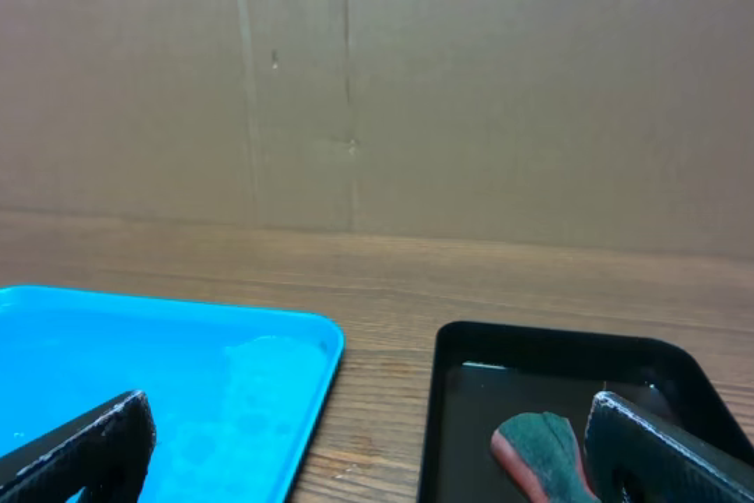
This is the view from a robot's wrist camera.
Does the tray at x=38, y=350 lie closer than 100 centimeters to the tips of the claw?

yes

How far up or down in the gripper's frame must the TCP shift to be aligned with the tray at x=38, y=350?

down: 18.6 centimeters

